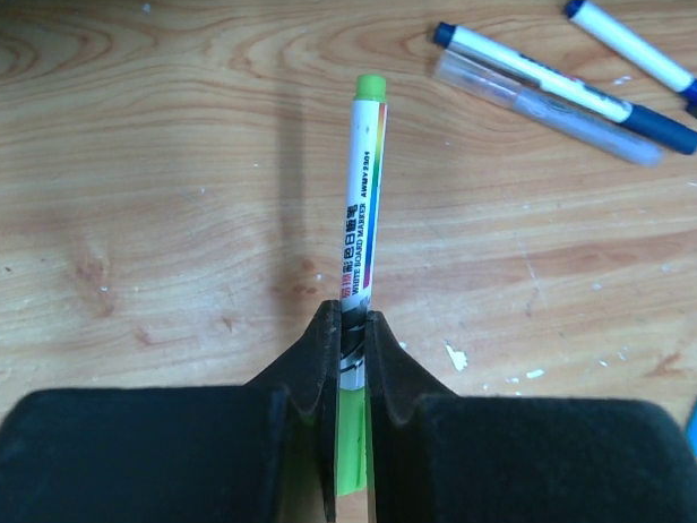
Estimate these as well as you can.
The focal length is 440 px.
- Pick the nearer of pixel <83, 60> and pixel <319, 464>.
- Pixel <319, 464>
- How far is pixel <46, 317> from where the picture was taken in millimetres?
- Approx. 189 millimeters
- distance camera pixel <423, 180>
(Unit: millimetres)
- Approx. 206 millimeters
